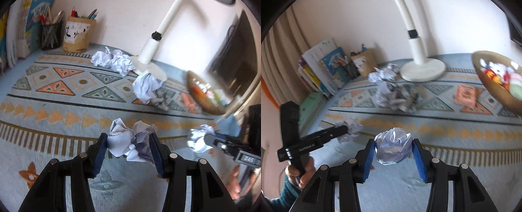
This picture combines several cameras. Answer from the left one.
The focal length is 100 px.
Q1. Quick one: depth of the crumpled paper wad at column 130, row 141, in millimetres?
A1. About 110 millimetres.

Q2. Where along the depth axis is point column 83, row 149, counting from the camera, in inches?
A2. Depth: 4.7 inches.

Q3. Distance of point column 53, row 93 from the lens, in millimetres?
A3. I'd say 153 millimetres.

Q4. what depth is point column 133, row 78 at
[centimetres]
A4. 28.9 centimetres or so.

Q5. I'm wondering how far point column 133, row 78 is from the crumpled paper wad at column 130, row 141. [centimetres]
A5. My estimate is 21.4 centimetres.

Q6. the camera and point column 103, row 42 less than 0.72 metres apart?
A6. Yes.

